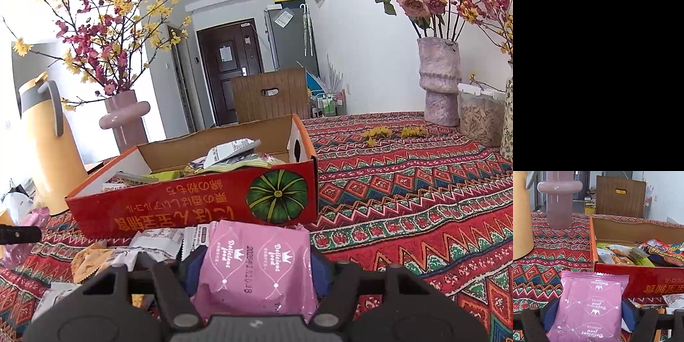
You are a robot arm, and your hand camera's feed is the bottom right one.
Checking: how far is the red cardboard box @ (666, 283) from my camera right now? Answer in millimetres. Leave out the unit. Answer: 252
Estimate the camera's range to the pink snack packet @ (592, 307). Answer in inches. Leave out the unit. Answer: 5.0
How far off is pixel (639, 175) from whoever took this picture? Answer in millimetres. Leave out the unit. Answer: 2413
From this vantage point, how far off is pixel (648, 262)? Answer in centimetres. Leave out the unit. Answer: 32.7
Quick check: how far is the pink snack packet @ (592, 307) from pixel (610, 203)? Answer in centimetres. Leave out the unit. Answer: 116.6
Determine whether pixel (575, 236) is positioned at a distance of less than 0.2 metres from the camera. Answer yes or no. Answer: No.
